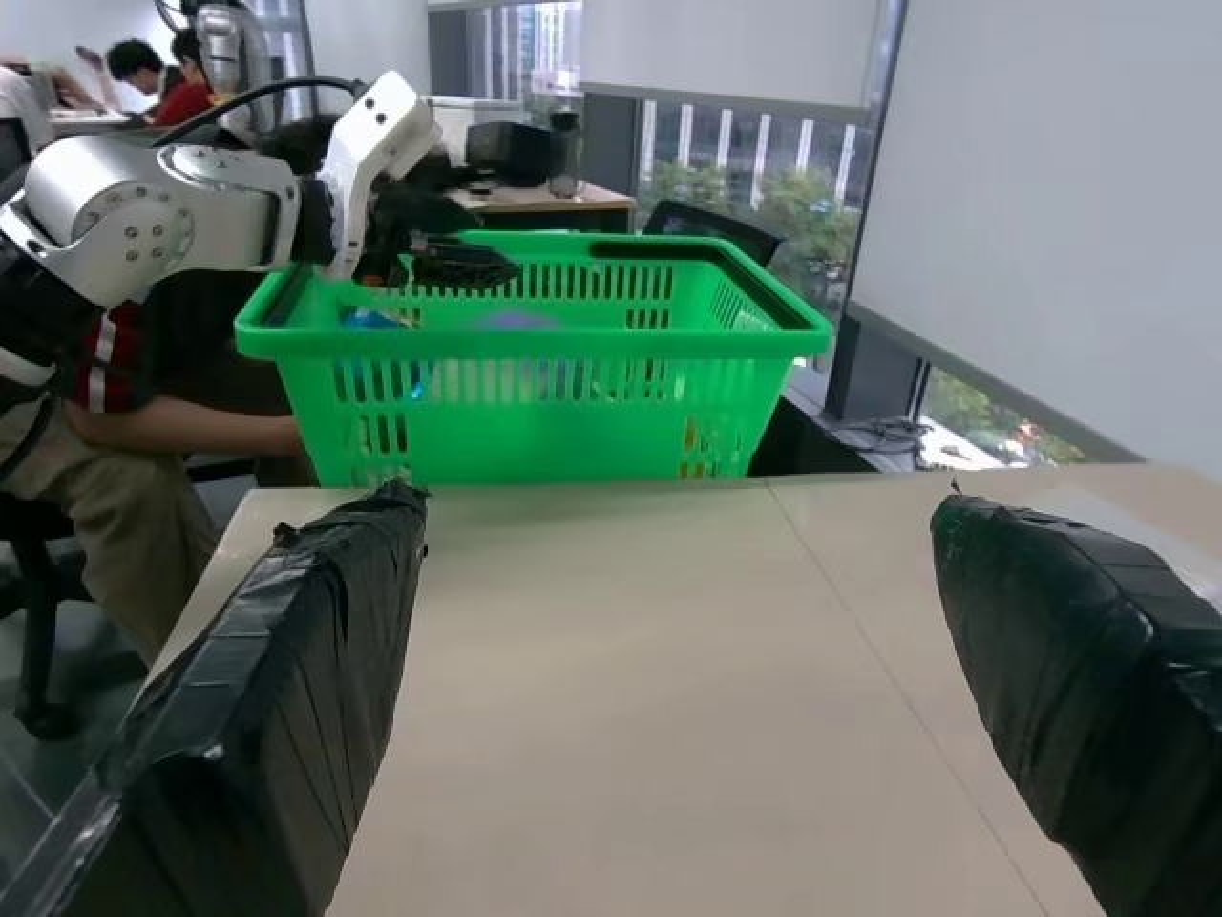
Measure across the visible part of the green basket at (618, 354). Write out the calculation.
True size ≈ 36.8 cm
Endpoints: (276, 360), (820, 352)
Size in the image = sqrt((820 - 276)^2 + (360 - 352)^2) = 544 px
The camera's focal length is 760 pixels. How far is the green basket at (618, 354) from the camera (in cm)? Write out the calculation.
Depth = focal length * true size / size in the image = 760 * 36.8 / 544 = 51.4 cm
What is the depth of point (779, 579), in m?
0.468
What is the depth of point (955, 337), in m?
0.928
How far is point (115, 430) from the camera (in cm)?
89.2
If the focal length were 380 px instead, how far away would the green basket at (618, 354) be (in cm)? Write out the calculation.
Depth = focal length * true size / size in the image = 380 * 36.8 / 544 = 25.7 cm
